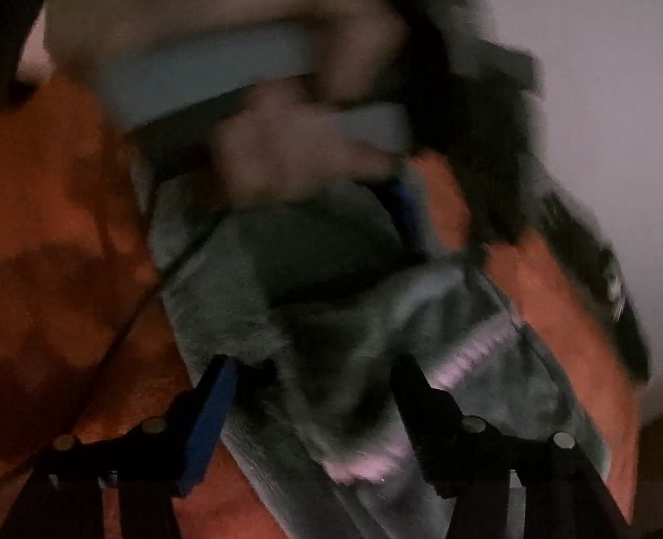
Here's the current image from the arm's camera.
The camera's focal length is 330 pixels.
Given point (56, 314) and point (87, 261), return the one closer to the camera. Point (56, 314)
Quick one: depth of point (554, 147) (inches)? 30.9 inches
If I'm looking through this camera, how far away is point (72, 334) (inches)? 5.3 inches
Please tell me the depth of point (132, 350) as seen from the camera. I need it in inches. 5.9 inches
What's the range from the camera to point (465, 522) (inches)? 1.8 inches
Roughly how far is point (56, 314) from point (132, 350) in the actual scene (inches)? 2.0 inches
